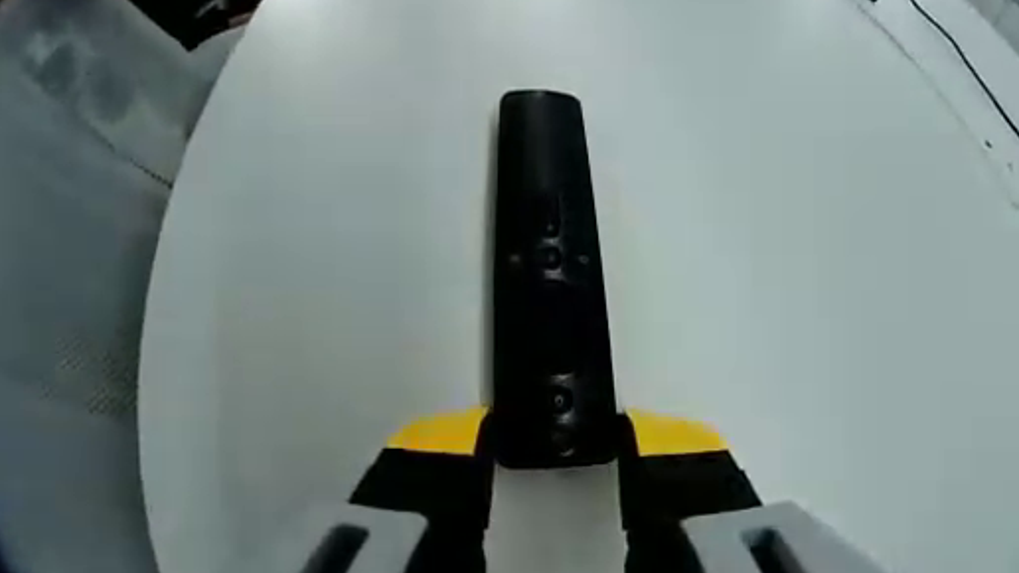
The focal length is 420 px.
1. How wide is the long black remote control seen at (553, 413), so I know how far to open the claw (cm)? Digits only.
3.5
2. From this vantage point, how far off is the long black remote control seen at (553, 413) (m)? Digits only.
0.110
